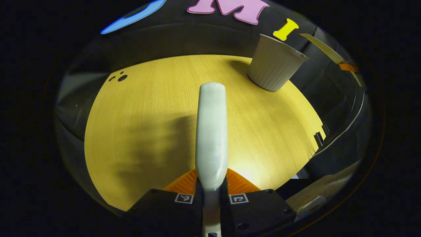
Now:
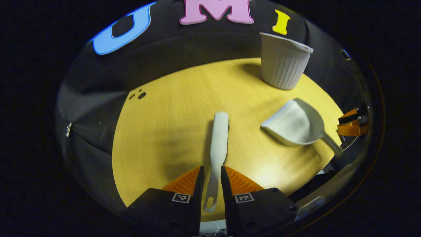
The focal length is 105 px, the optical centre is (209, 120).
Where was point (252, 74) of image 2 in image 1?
[240, 72]
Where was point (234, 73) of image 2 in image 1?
[222, 68]
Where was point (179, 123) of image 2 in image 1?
[160, 112]
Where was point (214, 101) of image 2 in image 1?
hidden
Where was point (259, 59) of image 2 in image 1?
[249, 59]
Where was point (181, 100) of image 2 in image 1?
[164, 87]
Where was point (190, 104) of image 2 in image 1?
[173, 92]
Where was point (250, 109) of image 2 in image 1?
[236, 104]
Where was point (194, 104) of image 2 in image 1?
[178, 93]
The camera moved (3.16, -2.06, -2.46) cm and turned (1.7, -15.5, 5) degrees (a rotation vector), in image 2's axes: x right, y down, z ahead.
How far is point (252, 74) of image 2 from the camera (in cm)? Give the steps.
Same point in image 1: (240, 72)
Lens distortion: too large to triangulate
Depth ≈ 40.3 cm
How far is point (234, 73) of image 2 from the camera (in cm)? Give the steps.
Same point in image 1: (222, 68)
Lens distortion: too large to triangulate
Depth ≈ 41.1 cm
